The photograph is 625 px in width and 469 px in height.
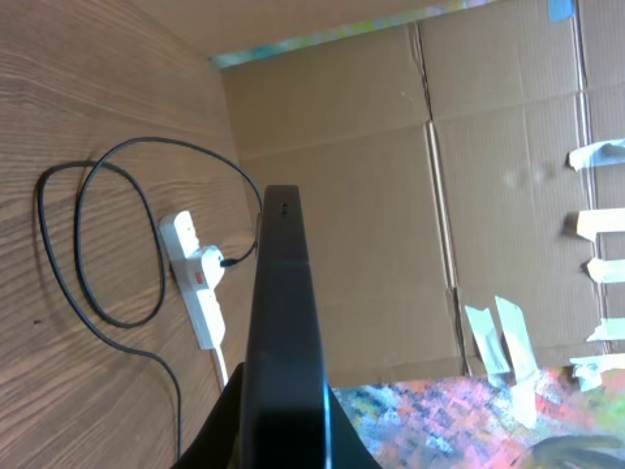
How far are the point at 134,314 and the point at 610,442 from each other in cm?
115.4

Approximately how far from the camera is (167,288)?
1.787 feet

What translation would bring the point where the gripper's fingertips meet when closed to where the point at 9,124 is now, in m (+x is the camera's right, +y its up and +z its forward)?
(-0.239, 0.124, 0.232)

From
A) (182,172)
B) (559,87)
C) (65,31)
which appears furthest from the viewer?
(559,87)

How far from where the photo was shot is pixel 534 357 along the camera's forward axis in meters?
1.016

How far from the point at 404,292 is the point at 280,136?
461 mm

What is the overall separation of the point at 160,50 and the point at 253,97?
327 mm

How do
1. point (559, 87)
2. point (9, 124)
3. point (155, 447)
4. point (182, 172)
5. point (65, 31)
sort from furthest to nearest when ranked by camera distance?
point (559, 87), point (182, 172), point (155, 447), point (65, 31), point (9, 124)

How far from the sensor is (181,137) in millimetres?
671

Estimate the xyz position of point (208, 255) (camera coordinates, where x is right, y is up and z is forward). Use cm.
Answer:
(-14.1, -2.9, 56.8)

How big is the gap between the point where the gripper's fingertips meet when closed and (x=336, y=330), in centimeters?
96.7

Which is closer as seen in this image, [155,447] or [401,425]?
[155,447]

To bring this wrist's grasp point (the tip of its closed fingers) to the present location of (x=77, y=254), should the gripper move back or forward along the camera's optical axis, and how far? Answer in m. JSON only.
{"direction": "forward", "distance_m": 0.286}

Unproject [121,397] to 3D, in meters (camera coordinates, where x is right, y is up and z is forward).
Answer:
(-0.195, -0.167, 0.418)

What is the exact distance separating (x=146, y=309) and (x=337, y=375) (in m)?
0.689

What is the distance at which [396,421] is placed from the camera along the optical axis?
3.574 ft

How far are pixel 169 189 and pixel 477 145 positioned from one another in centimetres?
66.1

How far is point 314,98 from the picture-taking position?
3.083 ft

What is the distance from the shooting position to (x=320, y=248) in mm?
999

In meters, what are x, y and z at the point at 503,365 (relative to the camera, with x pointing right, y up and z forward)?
(0.449, -0.310, 1.025)

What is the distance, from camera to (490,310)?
999 mm

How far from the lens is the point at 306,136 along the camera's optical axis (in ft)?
3.130

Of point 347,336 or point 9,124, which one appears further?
point 347,336

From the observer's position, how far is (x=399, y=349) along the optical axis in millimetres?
1036

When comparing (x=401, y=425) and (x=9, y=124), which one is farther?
(x=401, y=425)

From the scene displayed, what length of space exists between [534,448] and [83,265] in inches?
44.83

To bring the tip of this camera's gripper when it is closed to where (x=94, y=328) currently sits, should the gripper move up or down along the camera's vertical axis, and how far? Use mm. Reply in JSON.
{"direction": "down", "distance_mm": 56}
